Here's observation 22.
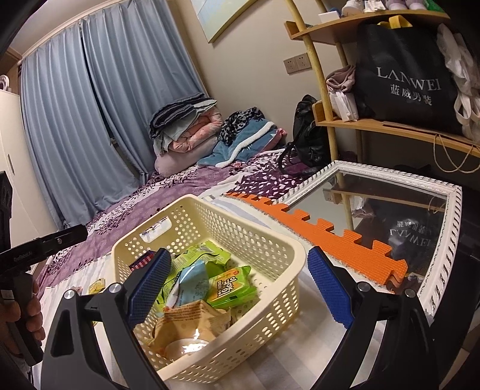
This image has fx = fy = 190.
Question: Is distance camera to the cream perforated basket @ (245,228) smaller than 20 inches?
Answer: Yep

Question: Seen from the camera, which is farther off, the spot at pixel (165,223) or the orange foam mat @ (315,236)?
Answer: The spot at pixel (165,223)

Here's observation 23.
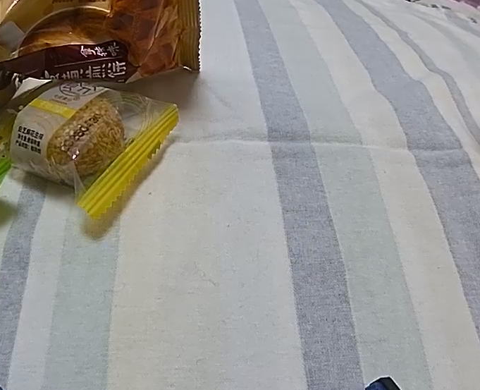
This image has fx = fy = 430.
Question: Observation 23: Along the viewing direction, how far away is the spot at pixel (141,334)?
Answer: 4.5 inches

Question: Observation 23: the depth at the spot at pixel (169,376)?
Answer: 4.2 inches

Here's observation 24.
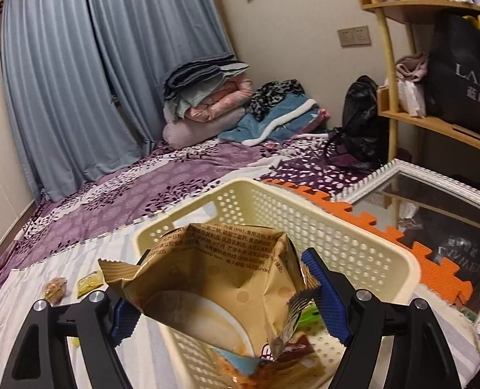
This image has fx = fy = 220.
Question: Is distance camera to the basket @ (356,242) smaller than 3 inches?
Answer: Nope

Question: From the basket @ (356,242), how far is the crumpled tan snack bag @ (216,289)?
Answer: 6.4 inches

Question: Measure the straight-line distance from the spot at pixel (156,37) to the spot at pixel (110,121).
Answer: 29.6 inches

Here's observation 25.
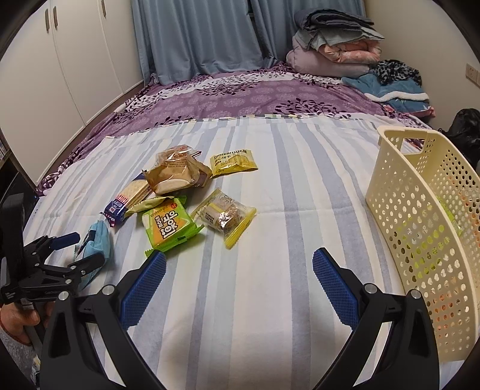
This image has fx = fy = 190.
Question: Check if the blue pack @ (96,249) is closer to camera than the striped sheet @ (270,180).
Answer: Yep

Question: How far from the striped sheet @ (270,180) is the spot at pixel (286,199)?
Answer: 1.8 inches

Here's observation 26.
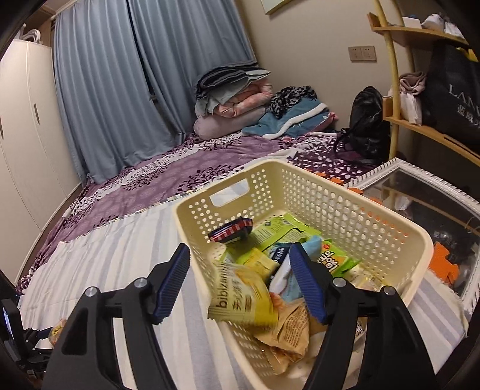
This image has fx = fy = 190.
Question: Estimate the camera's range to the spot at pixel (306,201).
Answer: 10.7 inches

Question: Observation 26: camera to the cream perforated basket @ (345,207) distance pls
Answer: 8.0 inches

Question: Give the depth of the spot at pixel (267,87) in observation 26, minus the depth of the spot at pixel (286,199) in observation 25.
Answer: 36.8 inches

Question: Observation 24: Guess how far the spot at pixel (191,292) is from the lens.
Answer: 3.3 inches

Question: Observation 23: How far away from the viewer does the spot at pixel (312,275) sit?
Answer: 5.3 inches

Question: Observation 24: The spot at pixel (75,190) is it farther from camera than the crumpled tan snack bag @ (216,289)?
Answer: Yep

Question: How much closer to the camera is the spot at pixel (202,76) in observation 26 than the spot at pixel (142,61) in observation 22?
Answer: 6.9 inches

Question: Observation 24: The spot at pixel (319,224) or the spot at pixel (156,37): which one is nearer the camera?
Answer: The spot at pixel (319,224)

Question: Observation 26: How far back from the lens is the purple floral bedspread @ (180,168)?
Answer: 40.3 inches

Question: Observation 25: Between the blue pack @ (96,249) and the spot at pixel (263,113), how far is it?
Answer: 25.2 inches

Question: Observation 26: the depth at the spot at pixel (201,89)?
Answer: 43.3 inches

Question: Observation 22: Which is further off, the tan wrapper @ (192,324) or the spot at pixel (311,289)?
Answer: The spot at pixel (311,289)

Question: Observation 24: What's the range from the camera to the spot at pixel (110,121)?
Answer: 50.1 inches

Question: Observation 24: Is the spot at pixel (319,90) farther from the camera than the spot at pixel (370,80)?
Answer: Yep

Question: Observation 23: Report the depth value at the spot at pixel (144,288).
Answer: 5.0 inches

